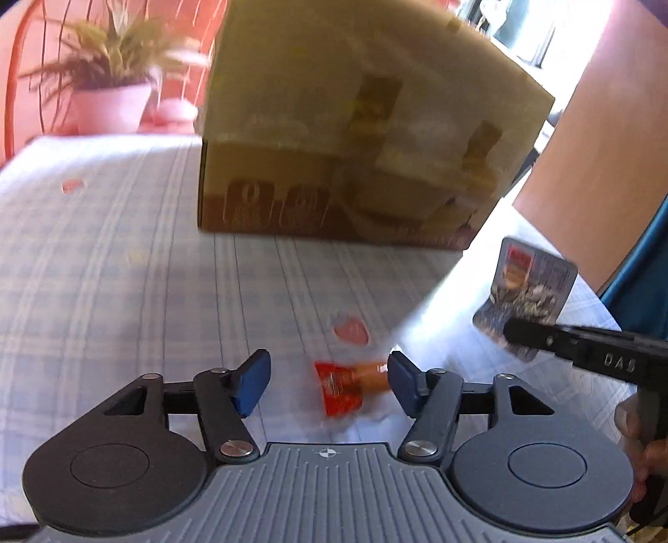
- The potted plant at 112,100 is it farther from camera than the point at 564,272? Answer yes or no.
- yes
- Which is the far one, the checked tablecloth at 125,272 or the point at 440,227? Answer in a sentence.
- The point at 440,227, it's more distant.
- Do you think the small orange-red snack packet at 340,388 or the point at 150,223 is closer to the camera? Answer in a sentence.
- That would be the small orange-red snack packet at 340,388.
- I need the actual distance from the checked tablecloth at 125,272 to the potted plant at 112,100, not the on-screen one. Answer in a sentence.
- That's roughly 372 mm.
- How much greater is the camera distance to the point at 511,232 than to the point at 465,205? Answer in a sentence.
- It's 179 mm deeper.
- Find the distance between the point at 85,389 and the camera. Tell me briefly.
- 124 mm from the camera.
